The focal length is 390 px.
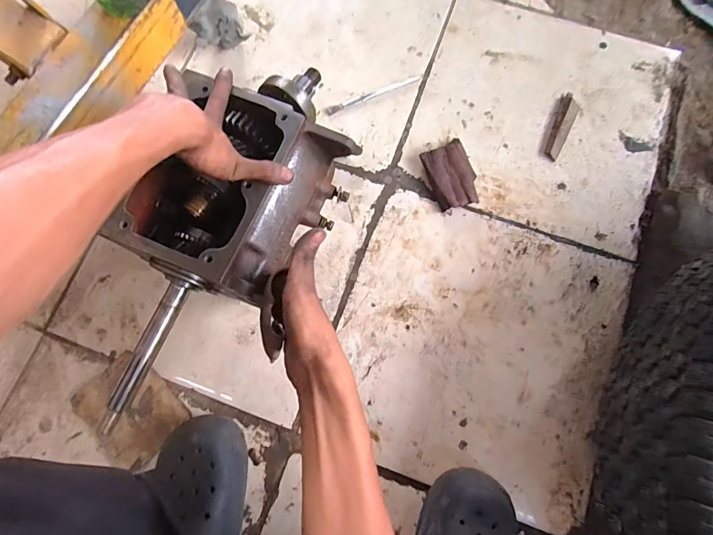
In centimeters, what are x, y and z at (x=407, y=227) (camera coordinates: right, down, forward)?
(7.9, -6.2, 60.7)

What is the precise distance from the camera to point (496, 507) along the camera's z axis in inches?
18.09

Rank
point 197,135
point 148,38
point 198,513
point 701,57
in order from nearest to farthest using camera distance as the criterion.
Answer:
point 197,135 < point 198,513 < point 148,38 < point 701,57

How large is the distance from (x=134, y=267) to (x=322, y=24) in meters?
0.520

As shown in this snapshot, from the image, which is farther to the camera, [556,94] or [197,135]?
[556,94]

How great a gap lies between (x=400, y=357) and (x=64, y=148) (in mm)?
456

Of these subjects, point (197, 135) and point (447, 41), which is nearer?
point (197, 135)

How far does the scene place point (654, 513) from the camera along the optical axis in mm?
375

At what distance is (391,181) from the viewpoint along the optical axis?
0.625 metres

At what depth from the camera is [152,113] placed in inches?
10.96

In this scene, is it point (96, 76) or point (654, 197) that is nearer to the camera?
point (96, 76)

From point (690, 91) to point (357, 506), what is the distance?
801 mm

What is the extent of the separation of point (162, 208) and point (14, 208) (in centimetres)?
31.9

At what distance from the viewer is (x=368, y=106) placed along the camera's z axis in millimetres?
655

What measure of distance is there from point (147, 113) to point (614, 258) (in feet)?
2.063

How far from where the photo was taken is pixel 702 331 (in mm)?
399

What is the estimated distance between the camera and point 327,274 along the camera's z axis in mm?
596

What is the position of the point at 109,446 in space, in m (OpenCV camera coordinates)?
(-0.339, 0.246, 0.537)

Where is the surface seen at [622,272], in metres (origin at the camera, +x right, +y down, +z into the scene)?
(0.397, 0.007, 0.583)

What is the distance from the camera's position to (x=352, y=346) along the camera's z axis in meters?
0.567

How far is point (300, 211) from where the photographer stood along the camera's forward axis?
0.459 metres

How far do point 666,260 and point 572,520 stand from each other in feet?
1.262

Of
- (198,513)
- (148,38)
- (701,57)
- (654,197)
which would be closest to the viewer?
(198,513)
